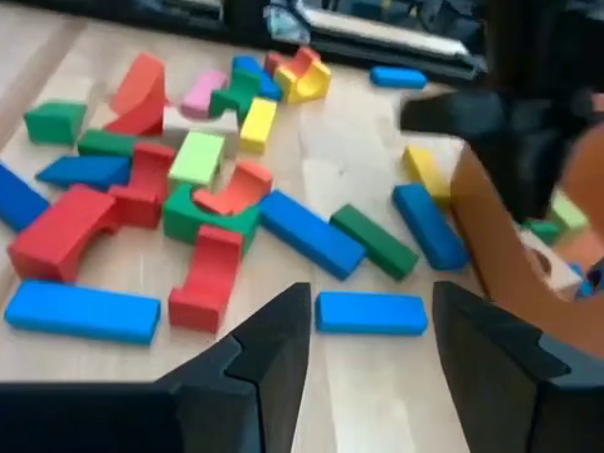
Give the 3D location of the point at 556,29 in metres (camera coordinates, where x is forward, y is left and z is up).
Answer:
(0.210, -0.139, 0.107)

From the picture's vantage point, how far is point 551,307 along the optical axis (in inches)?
9.25

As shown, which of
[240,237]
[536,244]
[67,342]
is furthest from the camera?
[536,244]

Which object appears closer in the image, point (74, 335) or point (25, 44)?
point (74, 335)

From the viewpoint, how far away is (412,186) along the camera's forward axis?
0.36m

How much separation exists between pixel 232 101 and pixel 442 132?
228 mm

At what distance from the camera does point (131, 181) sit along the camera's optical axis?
0.31 metres

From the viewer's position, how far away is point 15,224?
0.27m

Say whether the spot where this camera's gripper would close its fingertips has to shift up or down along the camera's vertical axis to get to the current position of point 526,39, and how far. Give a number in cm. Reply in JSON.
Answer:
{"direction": "up", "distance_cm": 12.3}

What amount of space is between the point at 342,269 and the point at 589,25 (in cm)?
19.9

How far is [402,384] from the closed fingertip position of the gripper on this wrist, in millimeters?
166

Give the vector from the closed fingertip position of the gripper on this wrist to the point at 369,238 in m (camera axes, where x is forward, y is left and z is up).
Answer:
(0.203, -0.033, 0.010)

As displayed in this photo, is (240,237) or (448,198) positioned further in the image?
(448,198)

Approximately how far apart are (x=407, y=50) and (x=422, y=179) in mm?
286

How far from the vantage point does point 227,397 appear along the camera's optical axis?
0.166ft

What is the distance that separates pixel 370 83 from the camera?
1.711ft

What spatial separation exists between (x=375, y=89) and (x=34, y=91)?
0.36 meters

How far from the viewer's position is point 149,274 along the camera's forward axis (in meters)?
0.27

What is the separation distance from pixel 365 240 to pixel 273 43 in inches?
12.67

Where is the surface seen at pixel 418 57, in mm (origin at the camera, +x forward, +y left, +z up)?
(576, -169, 244)

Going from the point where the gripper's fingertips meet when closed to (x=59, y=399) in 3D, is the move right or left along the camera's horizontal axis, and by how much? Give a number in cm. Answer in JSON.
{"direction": "left", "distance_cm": 4.0}

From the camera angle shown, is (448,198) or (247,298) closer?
(247,298)

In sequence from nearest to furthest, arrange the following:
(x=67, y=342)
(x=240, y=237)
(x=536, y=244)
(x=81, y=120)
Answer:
(x=67, y=342) < (x=240, y=237) < (x=536, y=244) < (x=81, y=120)

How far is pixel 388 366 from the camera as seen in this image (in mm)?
254

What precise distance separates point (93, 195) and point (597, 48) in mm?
300

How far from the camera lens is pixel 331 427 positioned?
22.3 centimetres

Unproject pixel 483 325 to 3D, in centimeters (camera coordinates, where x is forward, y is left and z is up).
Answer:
(7.6, -3.5, -1.9)
